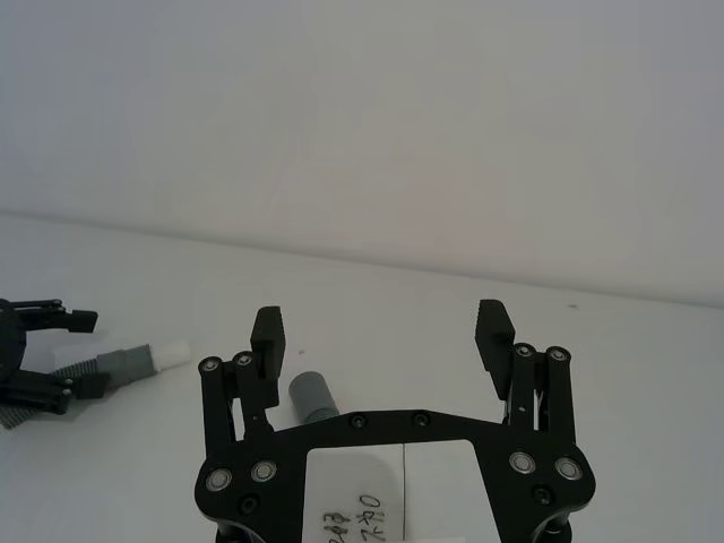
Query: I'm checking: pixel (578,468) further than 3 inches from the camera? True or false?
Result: true
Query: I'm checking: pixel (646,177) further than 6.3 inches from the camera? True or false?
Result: true
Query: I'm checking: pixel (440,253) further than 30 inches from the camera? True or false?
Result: false
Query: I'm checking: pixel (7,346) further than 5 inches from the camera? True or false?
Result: true
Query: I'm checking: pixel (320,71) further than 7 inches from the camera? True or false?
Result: true
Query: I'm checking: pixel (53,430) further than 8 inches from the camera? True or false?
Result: true
